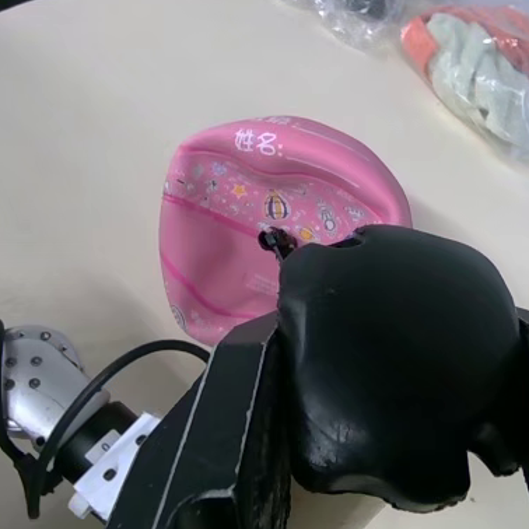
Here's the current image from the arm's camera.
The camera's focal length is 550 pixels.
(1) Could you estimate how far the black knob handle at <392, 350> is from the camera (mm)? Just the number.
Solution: 75
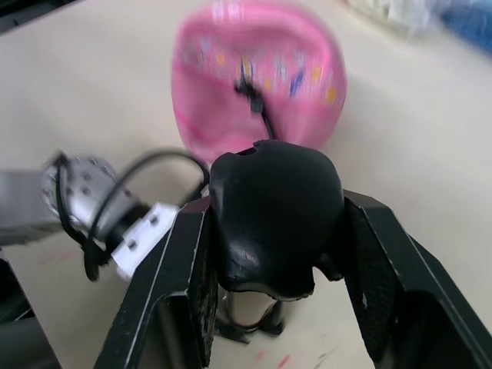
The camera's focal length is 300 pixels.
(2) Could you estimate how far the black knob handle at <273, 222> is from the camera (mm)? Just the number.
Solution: 74
